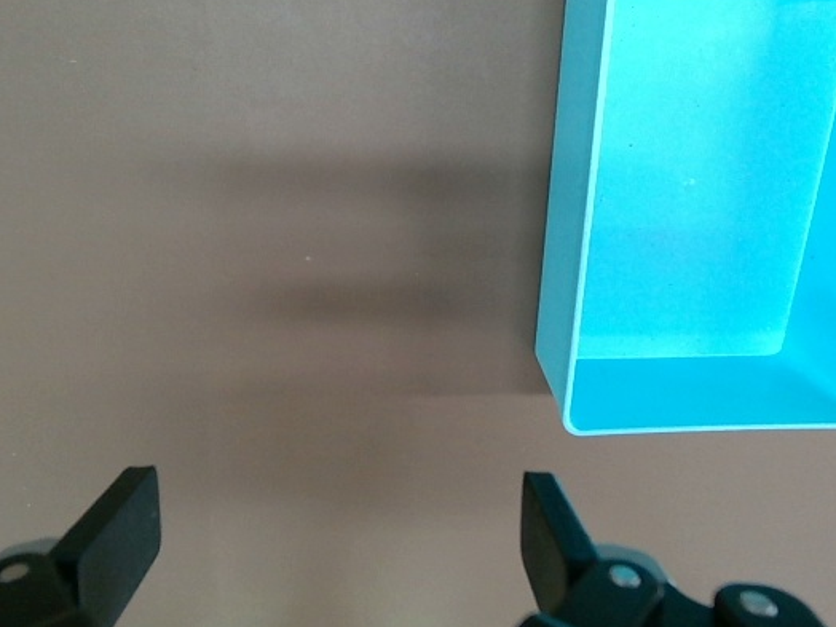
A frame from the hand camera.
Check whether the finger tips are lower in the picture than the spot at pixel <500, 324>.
yes
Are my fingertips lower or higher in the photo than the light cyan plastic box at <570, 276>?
lower
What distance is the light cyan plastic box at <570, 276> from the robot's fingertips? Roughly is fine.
roughly 30 centimeters
